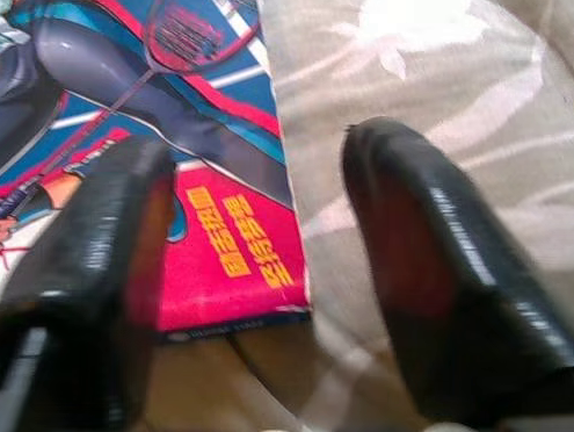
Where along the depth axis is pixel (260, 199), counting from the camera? roughly 12.5 cm
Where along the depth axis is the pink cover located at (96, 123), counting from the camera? roughly 14.1 cm
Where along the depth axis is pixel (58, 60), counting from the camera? roughly 15.4 cm
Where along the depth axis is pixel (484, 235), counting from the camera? roughly 6.3 cm
